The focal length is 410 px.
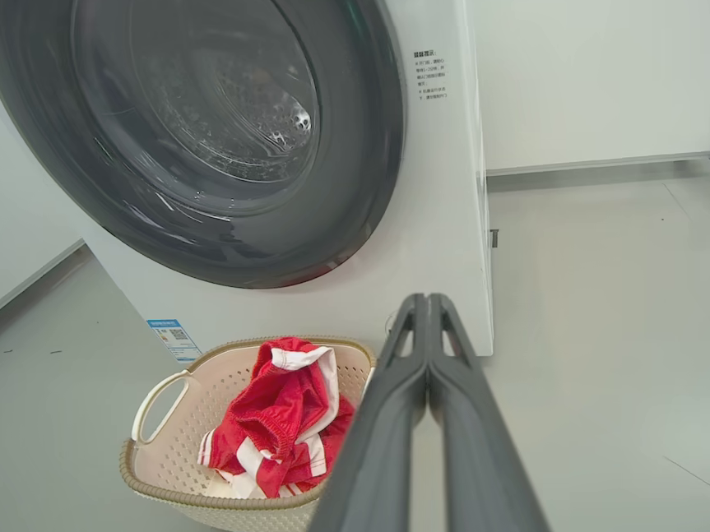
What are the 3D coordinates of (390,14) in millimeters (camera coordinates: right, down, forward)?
(31, -221, 353)

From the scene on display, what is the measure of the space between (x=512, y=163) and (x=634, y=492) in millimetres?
800

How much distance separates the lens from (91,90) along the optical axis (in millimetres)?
494

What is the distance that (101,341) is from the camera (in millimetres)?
955

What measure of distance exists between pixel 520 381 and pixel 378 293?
248 mm

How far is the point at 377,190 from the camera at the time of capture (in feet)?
1.36

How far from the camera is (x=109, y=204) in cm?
54.2

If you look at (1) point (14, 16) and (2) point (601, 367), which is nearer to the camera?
(1) point (14, 16)

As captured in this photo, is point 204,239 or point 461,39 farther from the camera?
point 204,239

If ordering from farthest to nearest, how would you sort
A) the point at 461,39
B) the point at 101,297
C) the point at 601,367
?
the point at 101,297 → the point at 601,367 → the point at 461,39

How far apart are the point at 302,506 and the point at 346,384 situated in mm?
193

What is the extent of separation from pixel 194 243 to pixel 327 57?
0.29m

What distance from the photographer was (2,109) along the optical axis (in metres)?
0.52

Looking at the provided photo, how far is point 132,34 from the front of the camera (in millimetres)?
465

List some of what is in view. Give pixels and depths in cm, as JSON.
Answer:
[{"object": "basket", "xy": [164, 476], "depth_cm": 49.5}, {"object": "white panel", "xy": [610, 65], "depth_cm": 80.3}]

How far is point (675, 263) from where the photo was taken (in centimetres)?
68.3

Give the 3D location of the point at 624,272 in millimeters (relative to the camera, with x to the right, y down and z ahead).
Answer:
(501, 13, 698)

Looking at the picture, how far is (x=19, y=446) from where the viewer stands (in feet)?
2.46
